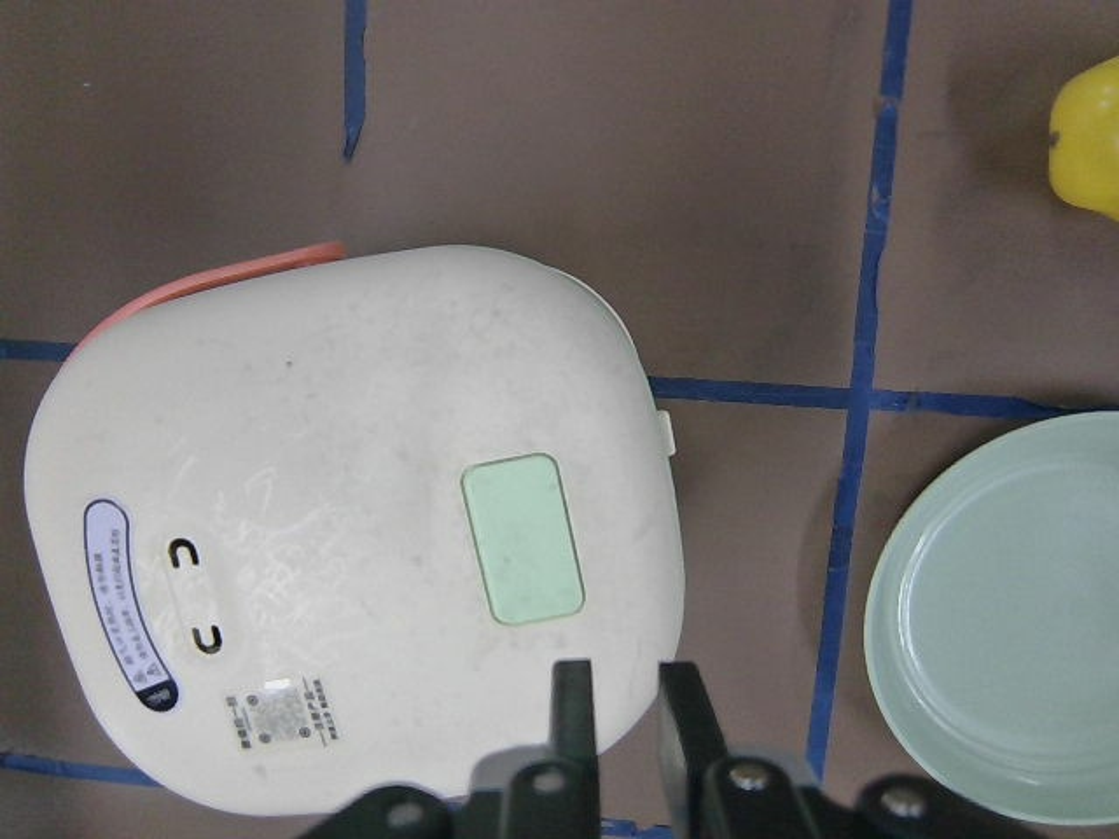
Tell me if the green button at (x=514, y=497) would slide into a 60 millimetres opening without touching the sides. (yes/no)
yes
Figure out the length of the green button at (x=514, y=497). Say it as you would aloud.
forty-four millimetres
